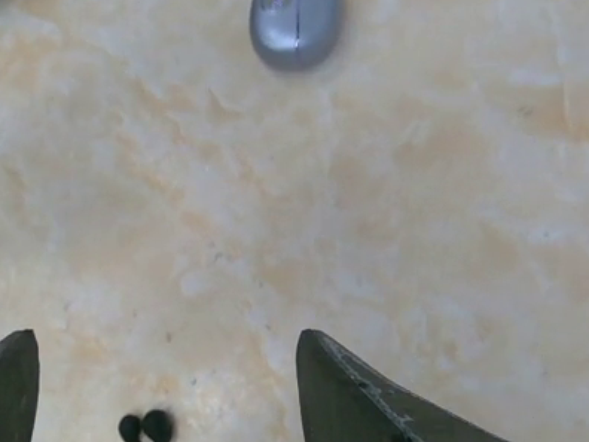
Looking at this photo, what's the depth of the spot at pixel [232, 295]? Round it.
The camera is separated from the spot at pixel [232, 295] by 34cm.
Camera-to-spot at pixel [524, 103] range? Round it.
Along the camera's viewing axis, the spot at pixel [524, 103] is 36cm out.
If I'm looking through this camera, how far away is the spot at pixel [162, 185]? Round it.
The camera sees the spot at pixel [162, 185] at a depth of 36cm.
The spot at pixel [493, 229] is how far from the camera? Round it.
The spot at pixel [493, 229] is at a depth of 34cm.
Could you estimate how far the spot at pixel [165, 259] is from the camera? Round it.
The range from the camera to the spot at pixel [165, 259] is 34cm.
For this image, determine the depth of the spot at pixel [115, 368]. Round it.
The range from the camera to the spot at pixel [115, 368] is 33cm.
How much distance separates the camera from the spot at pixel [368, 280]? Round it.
The camera is separated from the spot at pixel [368, 280] by 33cm.
